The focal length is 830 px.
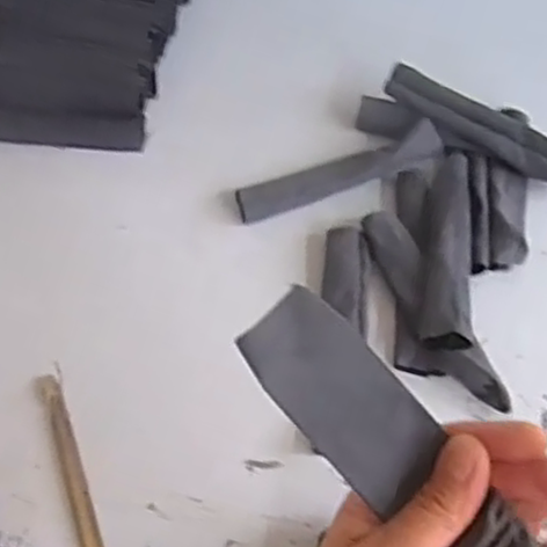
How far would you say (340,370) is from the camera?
33.8cm

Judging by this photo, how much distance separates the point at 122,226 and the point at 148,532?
0.270m

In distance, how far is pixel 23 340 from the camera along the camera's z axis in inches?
24.34

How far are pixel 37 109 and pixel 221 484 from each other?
37.6cm

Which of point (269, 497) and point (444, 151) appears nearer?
point (269, 497)

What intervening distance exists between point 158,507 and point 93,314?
162 mm

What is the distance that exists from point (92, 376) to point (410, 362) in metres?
0.236

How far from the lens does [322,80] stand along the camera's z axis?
0.851 metres

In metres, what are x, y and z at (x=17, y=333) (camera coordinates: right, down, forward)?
(-0.193, 0.045, 0.621)

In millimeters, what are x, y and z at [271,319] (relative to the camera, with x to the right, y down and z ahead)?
(-1, 18, 335)

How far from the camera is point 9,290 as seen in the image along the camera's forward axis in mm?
646

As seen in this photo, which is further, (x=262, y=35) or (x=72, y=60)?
(x=262, y=35)

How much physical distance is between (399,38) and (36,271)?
471mm

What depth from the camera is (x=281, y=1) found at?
0.884 meters

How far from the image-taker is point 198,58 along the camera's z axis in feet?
2.723

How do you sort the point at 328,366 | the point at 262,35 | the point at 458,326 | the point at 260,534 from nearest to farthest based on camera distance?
the point at 328,366
the point at 260,534
the point at 458,326
the point at 262,35

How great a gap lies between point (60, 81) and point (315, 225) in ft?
0.874

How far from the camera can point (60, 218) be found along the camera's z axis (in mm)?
706

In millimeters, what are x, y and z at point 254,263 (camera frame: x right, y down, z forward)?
(-16, -8, 675)

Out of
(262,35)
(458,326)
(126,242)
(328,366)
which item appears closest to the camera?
(328,366)

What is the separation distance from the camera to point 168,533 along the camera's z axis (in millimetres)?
548

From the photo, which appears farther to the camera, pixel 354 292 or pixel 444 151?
pixel 444 151

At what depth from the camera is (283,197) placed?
2.301 feet
